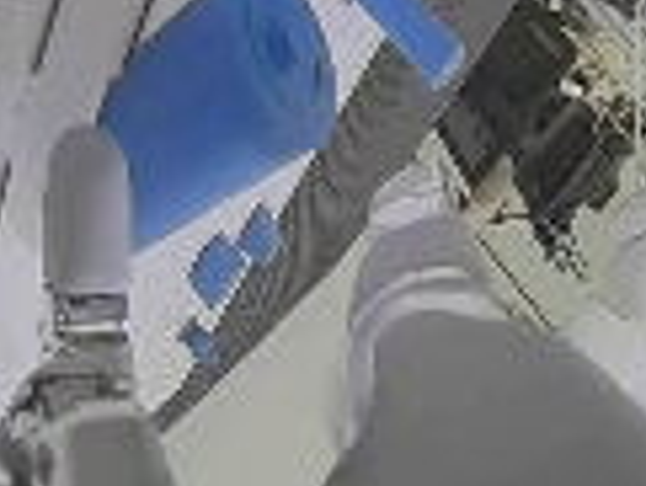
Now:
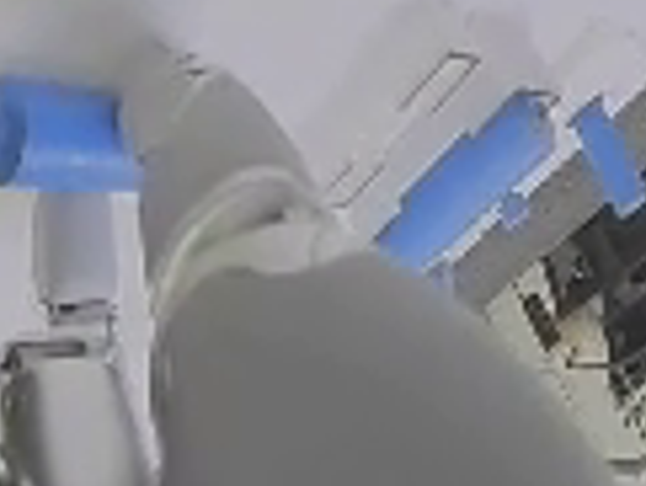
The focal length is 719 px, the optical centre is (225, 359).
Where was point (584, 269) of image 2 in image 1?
[486, 130]
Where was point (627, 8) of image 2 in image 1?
out of view
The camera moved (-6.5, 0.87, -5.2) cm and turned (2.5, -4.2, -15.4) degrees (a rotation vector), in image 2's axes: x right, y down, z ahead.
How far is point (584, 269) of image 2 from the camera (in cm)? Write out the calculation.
In image 1: (486, 130)
Lens distortion: too large to triangulate
Depth by eye ≈ 168.1 cm
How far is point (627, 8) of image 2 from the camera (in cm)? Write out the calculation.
In image 1: out of view, so can't triangulate
Depth by eye ≈ 22.4 cm
